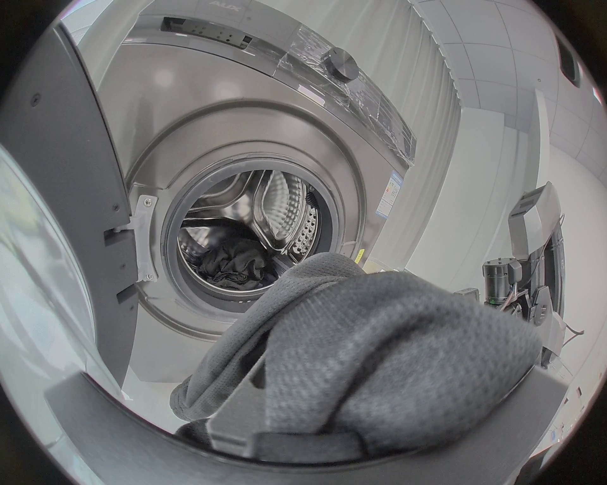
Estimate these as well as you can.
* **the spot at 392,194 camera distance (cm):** 35.8
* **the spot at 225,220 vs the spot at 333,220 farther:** spot at 225,220
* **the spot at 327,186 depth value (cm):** 26.5
